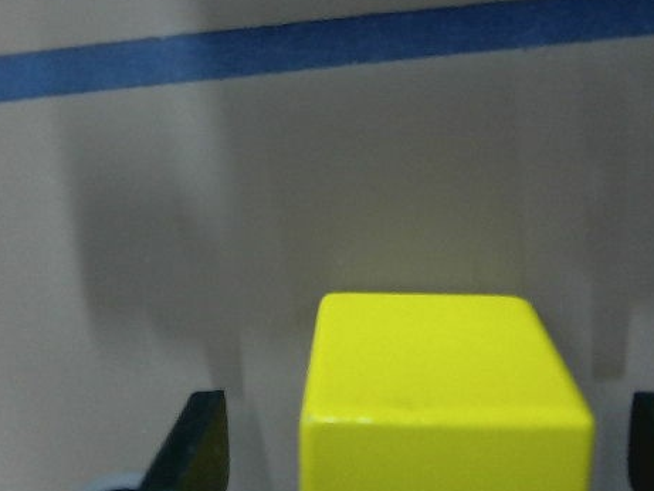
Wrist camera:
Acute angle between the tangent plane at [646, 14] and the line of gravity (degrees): 88
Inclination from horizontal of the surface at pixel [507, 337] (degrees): 87
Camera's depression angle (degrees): 70
